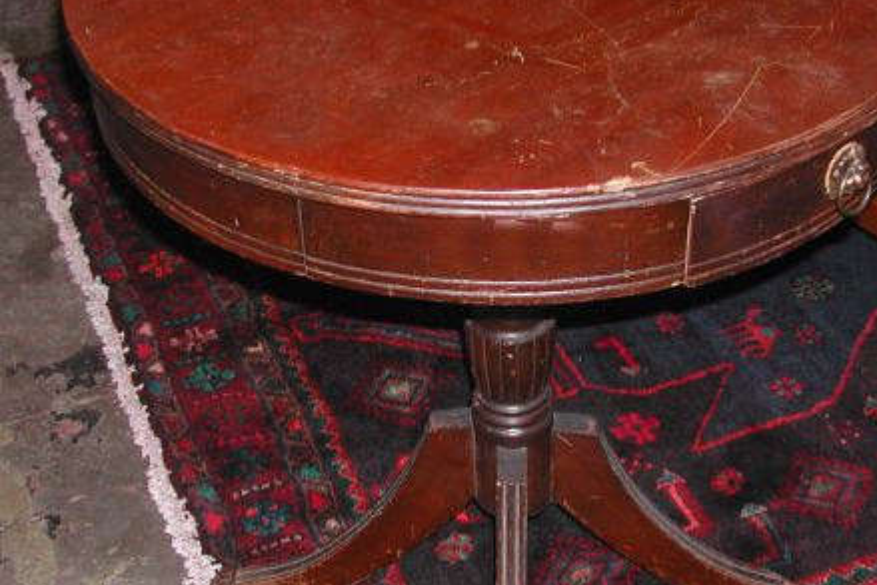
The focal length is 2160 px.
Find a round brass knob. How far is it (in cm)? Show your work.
Position in the image: (850, 180)
Endpoints: (848, 216), (850, 142)
Span in the image = sqrt((850 - 848)^2 + (216 - 142)^2) = 74 px
True span: about 5.1 cm
Distance = focal length * true span / span in the image = 2160 * 5.1 / 74 = 148.9 cm
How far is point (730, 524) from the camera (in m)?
1.979
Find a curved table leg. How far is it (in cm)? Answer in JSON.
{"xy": [374, 530], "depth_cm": 188.1}
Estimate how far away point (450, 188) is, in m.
1.409
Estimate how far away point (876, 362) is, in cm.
215.0
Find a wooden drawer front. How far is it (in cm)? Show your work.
Position in the image: (498, 254)
Endpoints: (306, 250), (682, 254)
Span in the image = sqrt((682 - 306)^2 + (254 - 250)^2) = 376 px
True span: about 25.0 cm
Distance = focal length * true span / span in the image = 2160 * 25.0 / 376 = 143.6 cm
